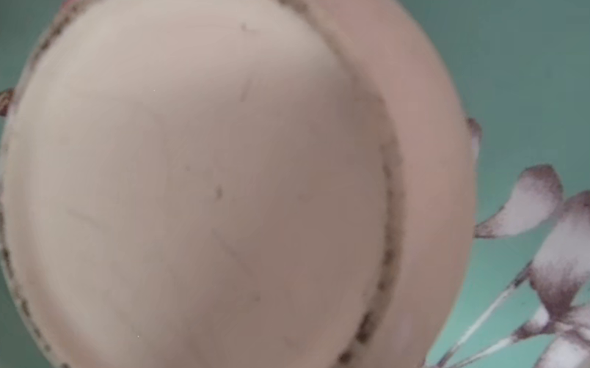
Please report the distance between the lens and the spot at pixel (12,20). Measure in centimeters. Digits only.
19.4
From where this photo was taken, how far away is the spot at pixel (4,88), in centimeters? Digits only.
19.6
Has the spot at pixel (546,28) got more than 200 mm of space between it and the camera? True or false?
False
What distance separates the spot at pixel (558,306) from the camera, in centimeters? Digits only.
14.7
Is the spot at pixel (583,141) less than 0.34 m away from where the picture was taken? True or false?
True
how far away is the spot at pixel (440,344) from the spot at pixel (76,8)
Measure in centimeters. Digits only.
13.2
